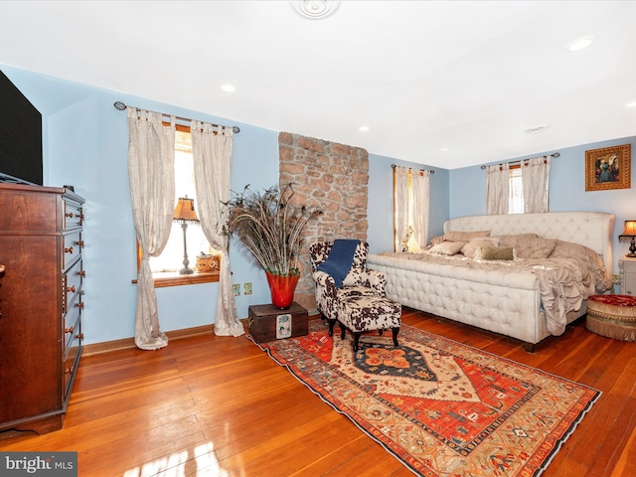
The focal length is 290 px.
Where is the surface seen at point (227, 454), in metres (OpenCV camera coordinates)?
(-0.47, 1.11, 1.48)

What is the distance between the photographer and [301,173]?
380cm

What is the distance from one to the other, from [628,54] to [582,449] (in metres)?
2.64

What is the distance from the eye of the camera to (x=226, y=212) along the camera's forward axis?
10.5ft

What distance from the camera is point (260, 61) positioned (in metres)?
2.15

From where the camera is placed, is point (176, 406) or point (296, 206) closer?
point (176, 406)

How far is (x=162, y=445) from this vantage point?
1539 millimetres

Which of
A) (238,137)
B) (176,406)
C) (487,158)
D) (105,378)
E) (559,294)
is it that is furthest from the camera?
(487,158)

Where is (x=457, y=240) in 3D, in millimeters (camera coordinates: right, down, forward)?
(2437, 43, 5016)

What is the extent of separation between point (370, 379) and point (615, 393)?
5.52ft

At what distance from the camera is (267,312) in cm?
302

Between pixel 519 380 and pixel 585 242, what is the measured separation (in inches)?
121

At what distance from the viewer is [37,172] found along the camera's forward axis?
2168mm

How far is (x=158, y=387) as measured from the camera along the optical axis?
83.7 inches

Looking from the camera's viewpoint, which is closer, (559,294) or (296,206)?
(559,294)

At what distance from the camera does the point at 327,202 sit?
159 inches

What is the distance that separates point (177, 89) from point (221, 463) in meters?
2.84

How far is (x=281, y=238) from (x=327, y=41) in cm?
190

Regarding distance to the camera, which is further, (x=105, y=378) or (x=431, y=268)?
(x=431, y=268)

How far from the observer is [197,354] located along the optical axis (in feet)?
8.77

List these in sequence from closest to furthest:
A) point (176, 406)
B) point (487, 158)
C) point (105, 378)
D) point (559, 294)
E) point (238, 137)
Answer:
point (176, 406) < point (105, 378) < point (559, 294) < point (238, 137) < point (487, 158)

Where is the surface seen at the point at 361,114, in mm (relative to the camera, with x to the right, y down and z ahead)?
(473, -1353, 3143)

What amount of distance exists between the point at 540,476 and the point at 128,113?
12.7 ft
